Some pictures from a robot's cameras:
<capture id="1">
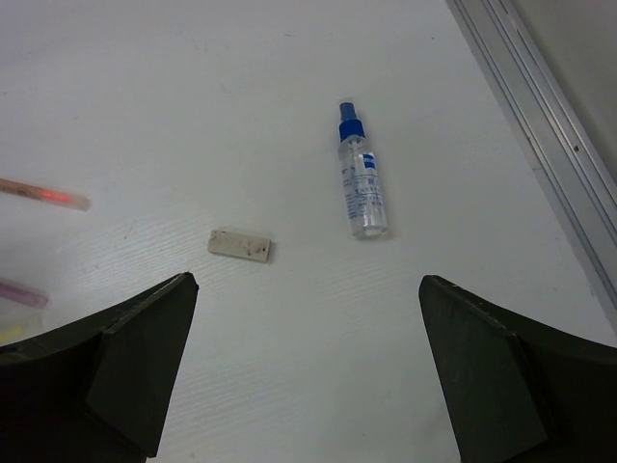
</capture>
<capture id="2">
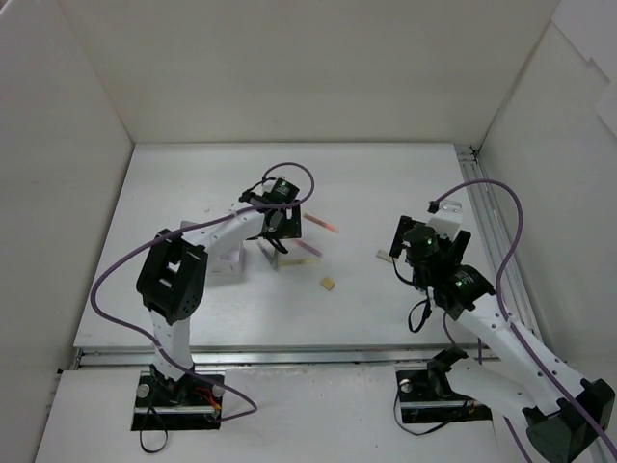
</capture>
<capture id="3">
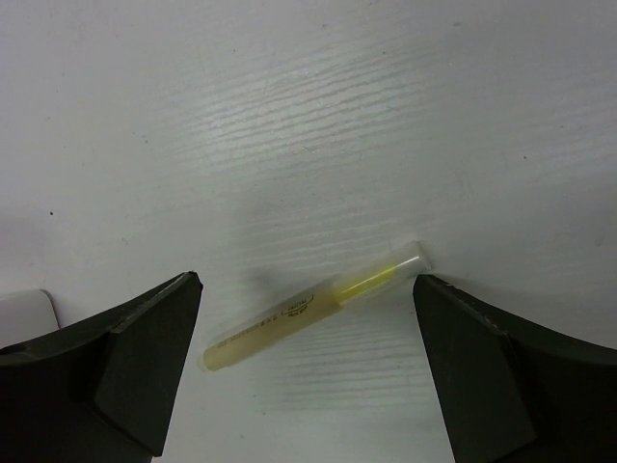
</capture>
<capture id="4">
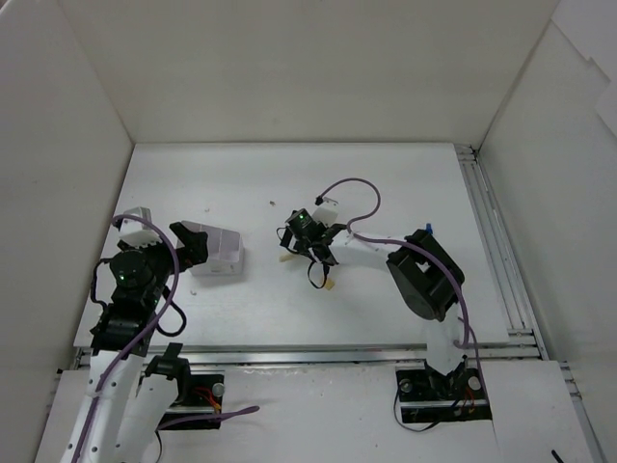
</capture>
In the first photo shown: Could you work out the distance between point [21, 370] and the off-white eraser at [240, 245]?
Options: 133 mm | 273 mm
273 mm
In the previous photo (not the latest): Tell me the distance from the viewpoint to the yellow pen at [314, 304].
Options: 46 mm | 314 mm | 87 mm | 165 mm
165 mm
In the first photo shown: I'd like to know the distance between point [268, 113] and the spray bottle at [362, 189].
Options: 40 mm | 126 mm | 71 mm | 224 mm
126 mm
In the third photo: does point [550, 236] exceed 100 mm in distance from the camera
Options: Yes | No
Yes
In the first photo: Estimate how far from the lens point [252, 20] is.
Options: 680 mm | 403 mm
403 mm
